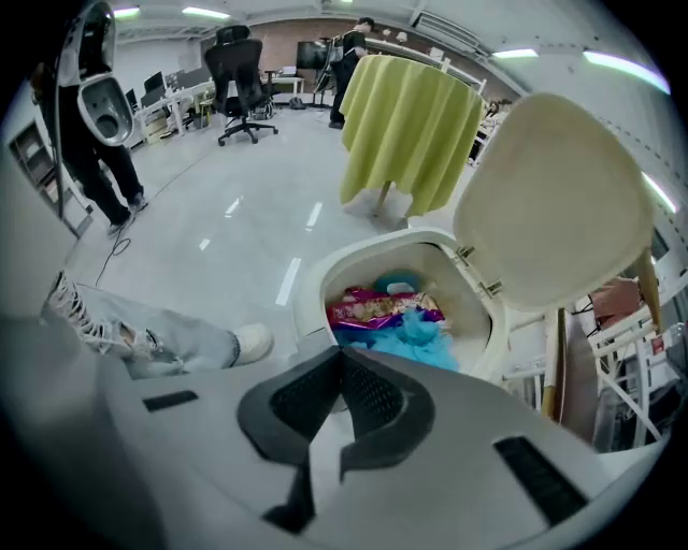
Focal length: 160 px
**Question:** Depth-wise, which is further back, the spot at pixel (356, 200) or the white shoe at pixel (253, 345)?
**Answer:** the spot at pixel (356, 200)

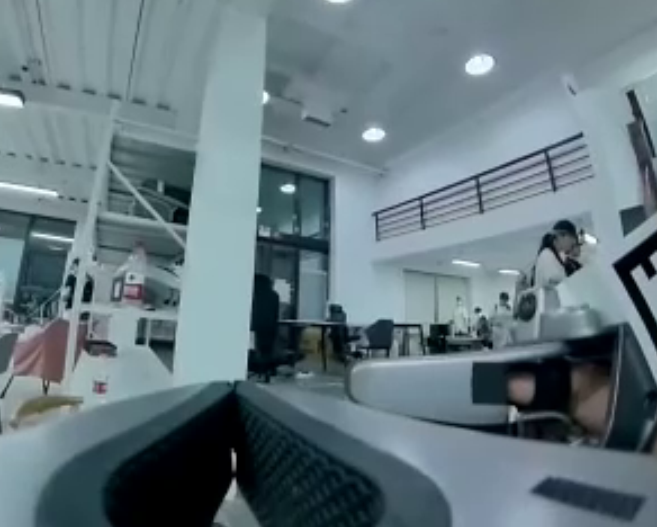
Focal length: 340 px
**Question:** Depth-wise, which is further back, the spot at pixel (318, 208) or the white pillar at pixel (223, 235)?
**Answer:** the spot at pixel (318, 208)

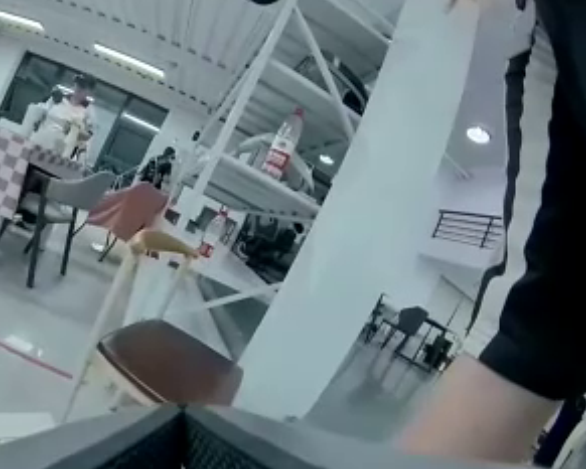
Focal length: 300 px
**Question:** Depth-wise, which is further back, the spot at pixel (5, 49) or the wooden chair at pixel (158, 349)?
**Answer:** the spot at pixel (5, 49)

